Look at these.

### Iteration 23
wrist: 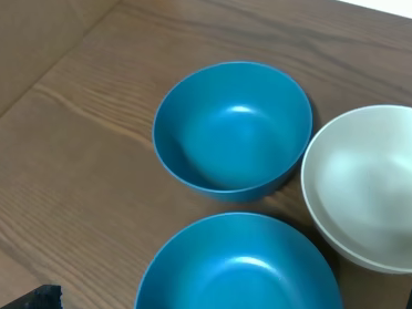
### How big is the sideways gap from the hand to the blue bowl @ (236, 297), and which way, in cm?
right 0.8


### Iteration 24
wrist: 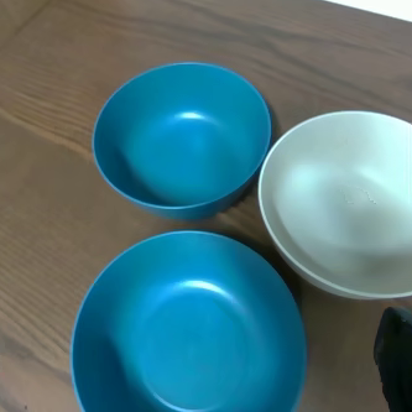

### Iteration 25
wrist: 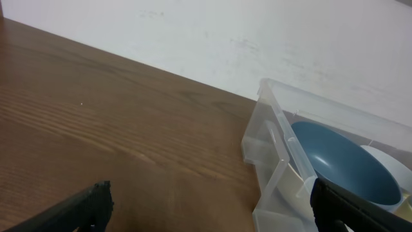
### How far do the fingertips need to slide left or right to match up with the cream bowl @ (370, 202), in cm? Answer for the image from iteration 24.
right 18.7

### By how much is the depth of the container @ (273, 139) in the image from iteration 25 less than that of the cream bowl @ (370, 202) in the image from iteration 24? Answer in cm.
11.2

